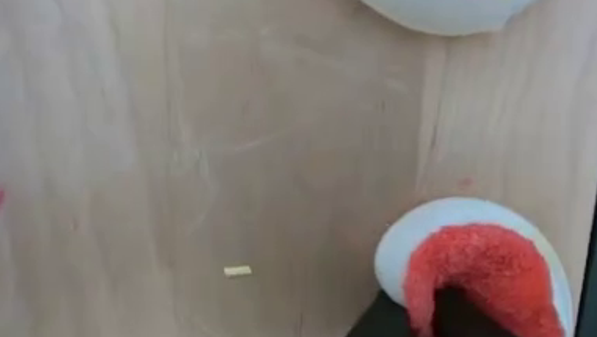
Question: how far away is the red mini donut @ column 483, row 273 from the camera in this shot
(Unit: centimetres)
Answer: 9.3 centimetres

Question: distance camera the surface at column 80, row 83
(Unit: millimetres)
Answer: 86 millimetres

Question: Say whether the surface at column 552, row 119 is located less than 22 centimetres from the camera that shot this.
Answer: yep

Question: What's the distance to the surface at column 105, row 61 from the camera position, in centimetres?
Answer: 8.6 centimetres

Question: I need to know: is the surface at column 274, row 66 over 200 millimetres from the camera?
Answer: nope

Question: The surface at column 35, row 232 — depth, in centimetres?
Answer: 9.0 centimetres

